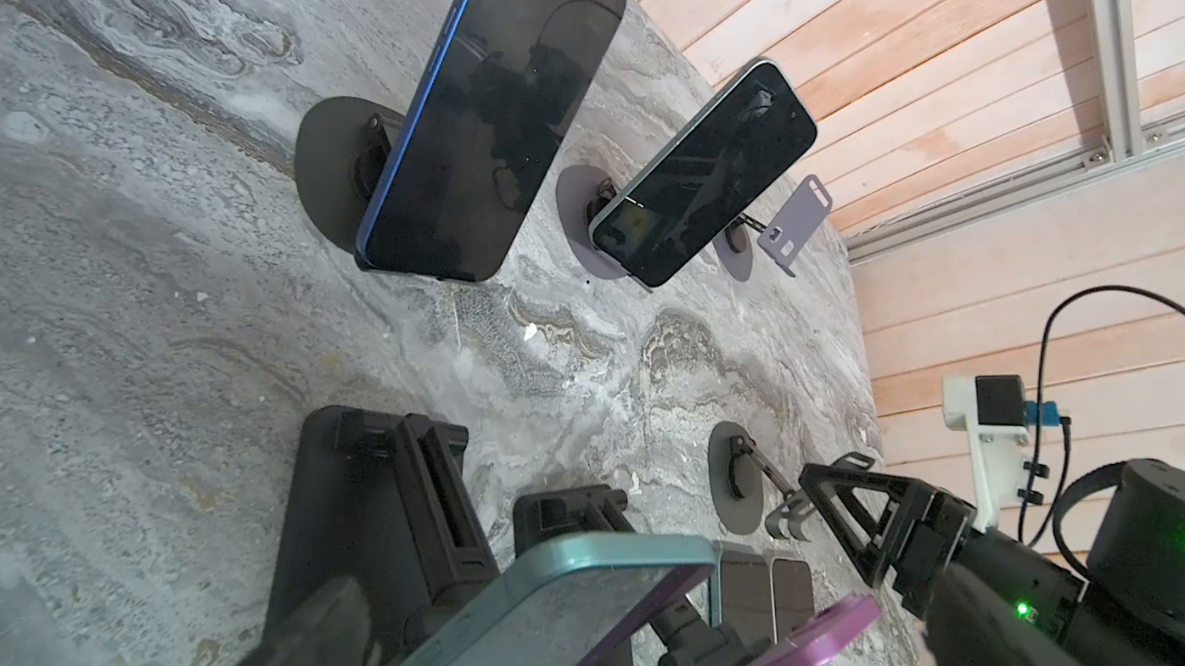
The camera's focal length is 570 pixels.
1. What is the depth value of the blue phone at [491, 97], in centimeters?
Roughly 22.7 centimeters from the viewpoint.
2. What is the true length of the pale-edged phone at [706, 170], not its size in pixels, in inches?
Probably 5.5 inches.
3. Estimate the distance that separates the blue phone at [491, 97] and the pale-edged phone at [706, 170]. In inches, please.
roughly 5.7 inches
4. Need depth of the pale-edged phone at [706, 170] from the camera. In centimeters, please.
The camera is 33.5 centimeters from the pale-edged phone at [706, 170].
